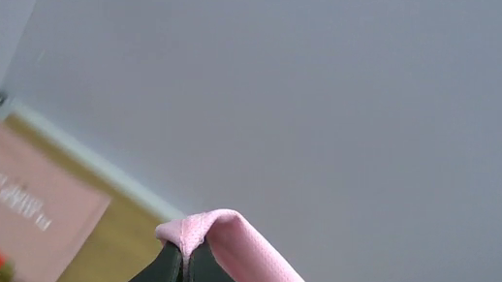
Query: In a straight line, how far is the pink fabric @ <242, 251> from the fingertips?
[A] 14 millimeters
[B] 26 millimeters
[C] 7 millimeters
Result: [B]
